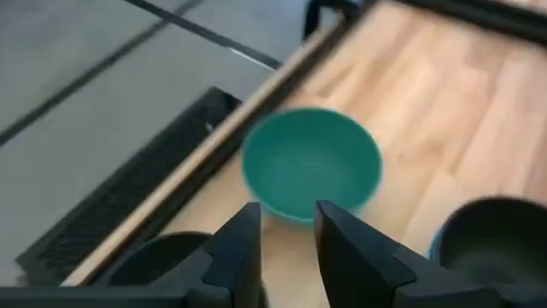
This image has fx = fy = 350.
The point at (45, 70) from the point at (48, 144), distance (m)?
0.539 m.
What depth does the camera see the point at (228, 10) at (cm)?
210.1 cm.
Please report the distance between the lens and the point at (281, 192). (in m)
0.416 m.
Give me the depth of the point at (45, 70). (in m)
1.811 m.
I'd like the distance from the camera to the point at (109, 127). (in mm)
1582 mm.
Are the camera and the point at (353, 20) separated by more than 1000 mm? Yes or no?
No.
